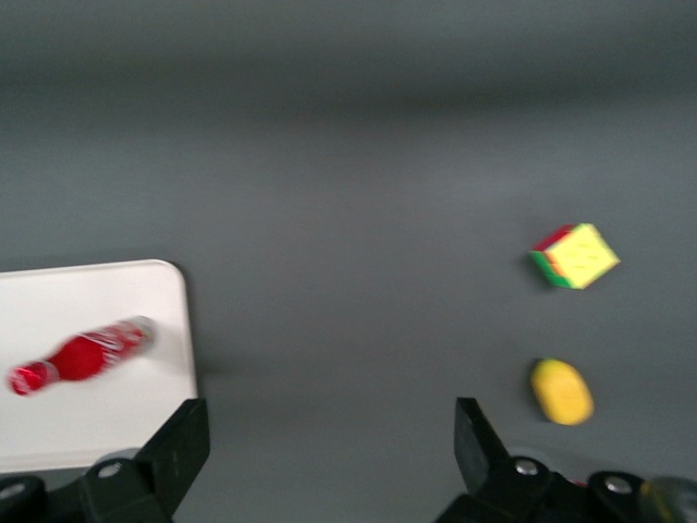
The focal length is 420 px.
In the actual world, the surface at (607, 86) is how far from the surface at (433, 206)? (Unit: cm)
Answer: 26.1 cm.
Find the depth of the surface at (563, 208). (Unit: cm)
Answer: 52.4 cm.
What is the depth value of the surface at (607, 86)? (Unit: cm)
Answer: 51.7 cm.
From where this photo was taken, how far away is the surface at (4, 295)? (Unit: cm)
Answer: 54.9 cm.
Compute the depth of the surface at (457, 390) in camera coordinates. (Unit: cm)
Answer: 53.8 cm.
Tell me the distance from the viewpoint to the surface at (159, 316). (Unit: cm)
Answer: 54.4 cm.
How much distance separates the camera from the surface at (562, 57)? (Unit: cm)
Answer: 51.8 cm.
